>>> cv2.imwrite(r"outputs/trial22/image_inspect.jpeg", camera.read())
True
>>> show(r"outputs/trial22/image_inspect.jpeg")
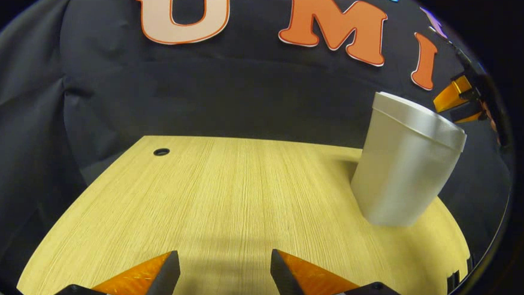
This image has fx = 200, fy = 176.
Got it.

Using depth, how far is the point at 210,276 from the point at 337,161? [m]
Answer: 0.50
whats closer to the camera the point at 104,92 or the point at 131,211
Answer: point at 131,211
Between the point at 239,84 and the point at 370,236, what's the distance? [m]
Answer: 0.55
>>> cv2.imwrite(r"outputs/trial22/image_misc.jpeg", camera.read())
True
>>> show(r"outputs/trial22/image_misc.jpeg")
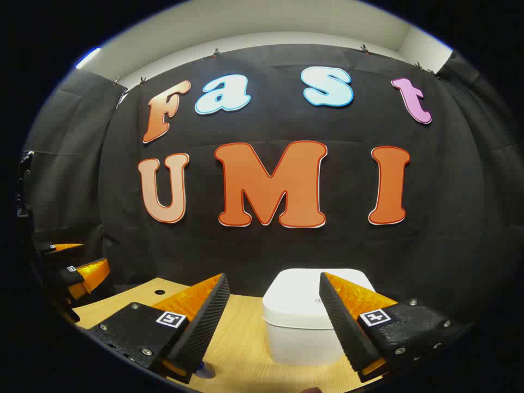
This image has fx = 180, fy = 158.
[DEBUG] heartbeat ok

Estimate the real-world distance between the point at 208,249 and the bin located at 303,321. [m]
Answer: 0.50
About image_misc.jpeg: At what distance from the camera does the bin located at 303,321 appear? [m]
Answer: 0.18
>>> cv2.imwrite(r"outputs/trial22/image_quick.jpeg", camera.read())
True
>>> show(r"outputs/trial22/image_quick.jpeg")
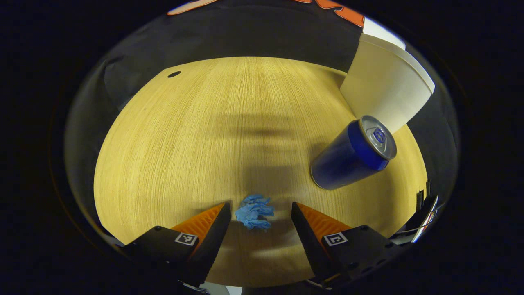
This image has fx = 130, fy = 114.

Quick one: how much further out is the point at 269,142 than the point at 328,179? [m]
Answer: 0.05
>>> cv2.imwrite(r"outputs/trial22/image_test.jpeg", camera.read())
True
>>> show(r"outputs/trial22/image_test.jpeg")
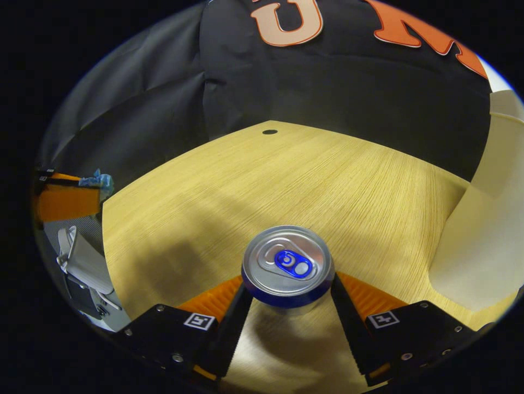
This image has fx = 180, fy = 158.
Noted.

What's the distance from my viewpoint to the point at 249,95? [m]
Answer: 0.60
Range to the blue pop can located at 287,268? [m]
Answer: 0.10
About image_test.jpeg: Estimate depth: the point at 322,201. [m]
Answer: 0.27
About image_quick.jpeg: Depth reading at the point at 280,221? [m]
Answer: 0.14
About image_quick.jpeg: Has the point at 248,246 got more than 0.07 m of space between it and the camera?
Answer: Yes
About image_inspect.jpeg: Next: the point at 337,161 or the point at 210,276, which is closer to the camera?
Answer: point at 210,276
